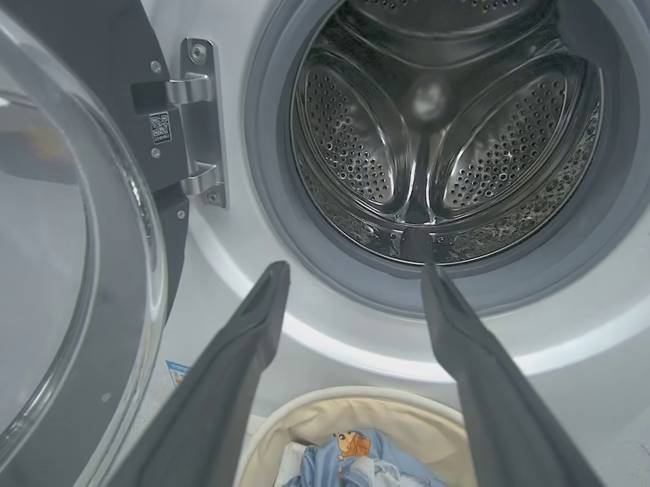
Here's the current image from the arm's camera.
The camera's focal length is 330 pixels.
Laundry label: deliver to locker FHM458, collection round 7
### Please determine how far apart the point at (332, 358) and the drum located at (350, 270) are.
0.115 m.

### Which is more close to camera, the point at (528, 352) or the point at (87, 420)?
The point at (87, 420).

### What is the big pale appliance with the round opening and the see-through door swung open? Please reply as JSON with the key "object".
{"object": "washing machine"}

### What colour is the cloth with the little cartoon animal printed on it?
Light blue

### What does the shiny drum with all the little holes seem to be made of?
It seems to be made of shiny metal, probably stainless steel.

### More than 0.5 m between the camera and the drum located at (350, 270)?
No.

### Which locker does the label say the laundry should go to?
FHM458

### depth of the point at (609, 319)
0.289 m.

